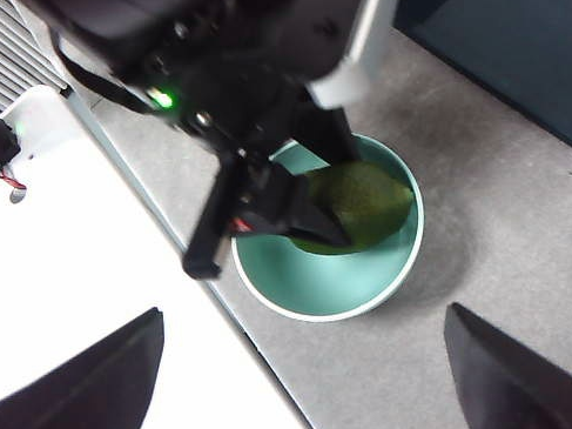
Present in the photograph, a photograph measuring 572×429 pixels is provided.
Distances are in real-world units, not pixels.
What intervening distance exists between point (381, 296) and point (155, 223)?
0.709 feet

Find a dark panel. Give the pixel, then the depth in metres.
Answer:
(565, 20), 0.362 metres

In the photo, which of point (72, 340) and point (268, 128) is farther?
point (72, 340)

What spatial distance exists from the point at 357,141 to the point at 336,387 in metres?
0.156

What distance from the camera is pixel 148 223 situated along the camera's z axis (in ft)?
1.421

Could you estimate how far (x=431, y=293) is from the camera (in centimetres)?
33.7

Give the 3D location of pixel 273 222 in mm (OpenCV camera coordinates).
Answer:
(-6, 4, 244)

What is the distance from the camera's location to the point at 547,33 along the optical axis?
363mm

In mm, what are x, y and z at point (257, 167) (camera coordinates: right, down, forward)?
(-13, -22, 242)

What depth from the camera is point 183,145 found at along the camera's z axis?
449 millimetres

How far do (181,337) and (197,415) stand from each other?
0.054m

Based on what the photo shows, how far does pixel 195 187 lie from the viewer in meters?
0.431

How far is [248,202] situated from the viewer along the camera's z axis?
9.36 inches

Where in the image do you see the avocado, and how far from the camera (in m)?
[359,207], 0.289 m

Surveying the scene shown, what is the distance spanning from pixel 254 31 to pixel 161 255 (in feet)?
0.845

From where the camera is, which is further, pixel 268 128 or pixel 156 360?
pixel 268 128

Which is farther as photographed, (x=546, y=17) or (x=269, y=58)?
(x=546, y=17)

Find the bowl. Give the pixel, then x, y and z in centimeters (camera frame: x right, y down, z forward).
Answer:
(324, 280), at (2.6, 4.4, 35.5)

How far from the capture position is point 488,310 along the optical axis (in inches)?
12.65

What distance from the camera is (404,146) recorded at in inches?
14.84
